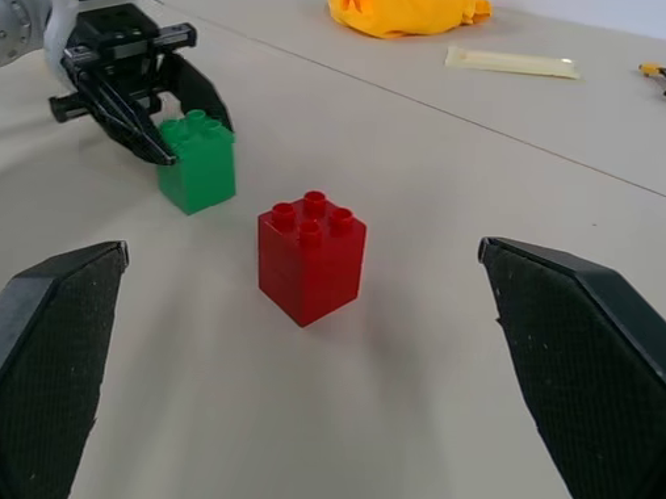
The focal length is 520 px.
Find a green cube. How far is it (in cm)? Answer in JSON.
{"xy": [200, 181], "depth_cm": 27.7}
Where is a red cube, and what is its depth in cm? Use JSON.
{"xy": [310, 240], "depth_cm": 20.1}
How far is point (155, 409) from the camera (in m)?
0.18
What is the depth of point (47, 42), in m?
0.30
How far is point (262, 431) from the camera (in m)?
0.17
